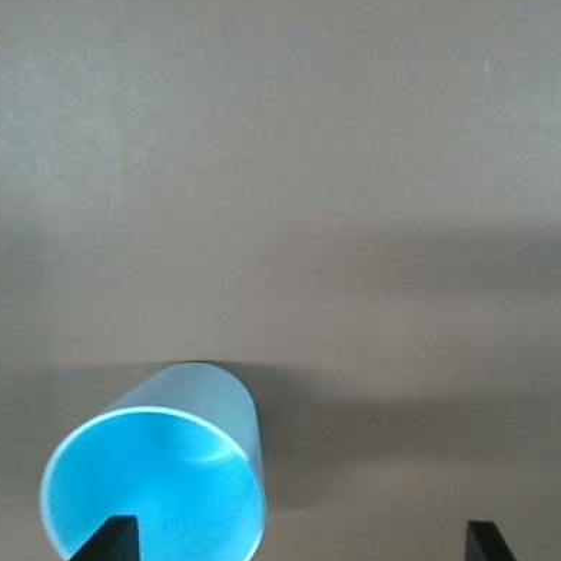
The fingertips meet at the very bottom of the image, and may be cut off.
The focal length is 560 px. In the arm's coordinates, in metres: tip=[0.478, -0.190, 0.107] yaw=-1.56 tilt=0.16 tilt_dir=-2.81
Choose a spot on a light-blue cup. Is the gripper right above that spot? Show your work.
Light-blue cup: at (169, 457)
Going straight down, the gripper lands at: (305, 411)
Gap right in the image: about -0.067 m
Gap up in the image: about -0.018 m
Image right, in the arm's axes = (cos(yaw), sin(yaw)) = (cos(-1.56), sin(-1.56)) = (0.011, -1.000)
Image up, in the arm's axes = (-sin(yaw), cos(yaw)) = (1.000, 0.011)
Move = gap right * image right + gap up * image up = -0.067 * (0.011, -1.000) + (-0.018) * (1.000, 0.011) = (-0.019, 0.067) m
Goal = tip + move = (0.478, -0.190) + (-0.019, 0.067) = (0.459, -0.123) m
Distance to move = sqrt((-0.019)^2 + 0.067^2) = 0.070 m
Lined up (within 0.02 m)? 0.070 >= 0.02, so no
